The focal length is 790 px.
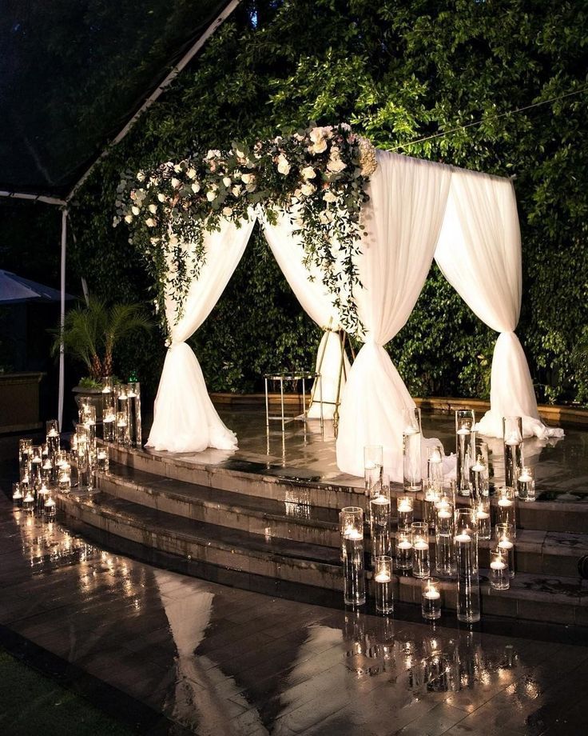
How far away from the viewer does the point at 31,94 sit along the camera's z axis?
25.6 feet

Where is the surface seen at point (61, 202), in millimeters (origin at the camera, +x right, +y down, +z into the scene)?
(-3083, -2184, 10445)

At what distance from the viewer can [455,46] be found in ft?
27.1

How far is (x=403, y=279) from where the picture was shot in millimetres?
5812

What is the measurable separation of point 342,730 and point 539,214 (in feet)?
20.2

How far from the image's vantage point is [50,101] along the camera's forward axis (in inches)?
317

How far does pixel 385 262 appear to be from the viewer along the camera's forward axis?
222 inches

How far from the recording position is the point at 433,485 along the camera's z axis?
4.59 meters

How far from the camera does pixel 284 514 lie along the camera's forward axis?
17.2ft

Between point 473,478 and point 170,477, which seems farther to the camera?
point 170,477

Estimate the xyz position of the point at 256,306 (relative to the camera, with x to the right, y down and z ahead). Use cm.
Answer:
(-48, -79, 1022)

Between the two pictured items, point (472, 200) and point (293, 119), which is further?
point (293, 119)

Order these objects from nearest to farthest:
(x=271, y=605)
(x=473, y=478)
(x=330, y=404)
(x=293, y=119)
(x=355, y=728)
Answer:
(x=355, y=728), (x=271, y=605), (x=473, y=478), (x=330, y=404), (x=293, y=119)

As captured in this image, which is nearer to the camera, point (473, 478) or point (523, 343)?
point (473, 478)

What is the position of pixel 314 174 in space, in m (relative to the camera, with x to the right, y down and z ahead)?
(0.14, -1.31, 5.33)

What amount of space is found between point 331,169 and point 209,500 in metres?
2.46

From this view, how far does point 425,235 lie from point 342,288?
2.47 ft

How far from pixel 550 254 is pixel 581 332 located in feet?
2.82

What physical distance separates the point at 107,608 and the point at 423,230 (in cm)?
344

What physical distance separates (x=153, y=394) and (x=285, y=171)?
21.5 ft

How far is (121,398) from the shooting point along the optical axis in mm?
7395

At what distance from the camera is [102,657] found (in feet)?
12.1

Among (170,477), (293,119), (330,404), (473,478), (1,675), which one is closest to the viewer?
(1,675)
